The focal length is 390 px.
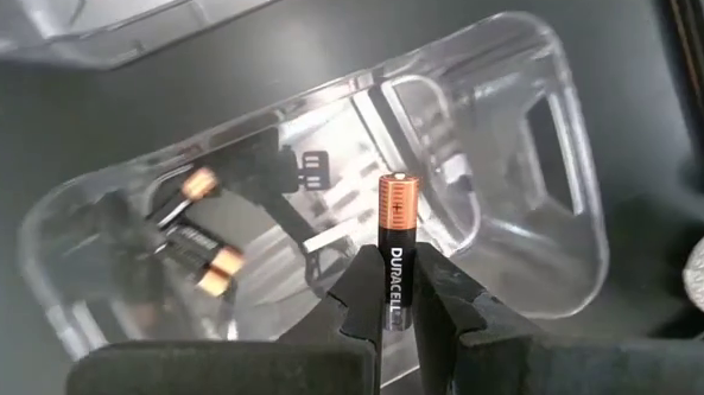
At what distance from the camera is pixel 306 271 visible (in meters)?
0.290

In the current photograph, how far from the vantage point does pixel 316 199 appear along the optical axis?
279mm

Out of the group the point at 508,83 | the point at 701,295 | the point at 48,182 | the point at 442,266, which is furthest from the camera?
the point at 701,295

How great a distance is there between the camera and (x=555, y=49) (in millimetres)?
312

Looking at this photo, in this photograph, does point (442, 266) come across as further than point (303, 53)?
No

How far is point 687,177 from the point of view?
0.378 meters

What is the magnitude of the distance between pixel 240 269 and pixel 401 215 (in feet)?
0.675

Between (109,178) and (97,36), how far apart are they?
0.088m

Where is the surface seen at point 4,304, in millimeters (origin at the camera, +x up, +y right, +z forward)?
(-70, -227, 246)

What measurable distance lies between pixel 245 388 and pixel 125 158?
257 mm

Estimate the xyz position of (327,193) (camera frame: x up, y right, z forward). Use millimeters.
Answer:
(3, -18, 280)

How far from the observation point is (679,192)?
379 millimetres

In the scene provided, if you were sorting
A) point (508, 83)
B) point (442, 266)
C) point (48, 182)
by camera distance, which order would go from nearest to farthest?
point (442, 266) → point (48, 182) → point (508, 83)

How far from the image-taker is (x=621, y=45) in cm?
32.8

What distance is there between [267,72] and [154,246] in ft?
0.461

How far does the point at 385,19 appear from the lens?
26.8 centimetres

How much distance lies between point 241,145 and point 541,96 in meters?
0.246

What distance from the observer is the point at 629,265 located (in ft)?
1.237

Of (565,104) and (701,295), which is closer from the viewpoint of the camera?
(565,104)

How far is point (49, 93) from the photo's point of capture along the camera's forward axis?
0.230m

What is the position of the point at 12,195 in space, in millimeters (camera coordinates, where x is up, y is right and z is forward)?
(1, -212, 235)

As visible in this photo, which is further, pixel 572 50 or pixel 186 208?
pixel 572 50

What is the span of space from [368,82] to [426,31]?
58 millimetres
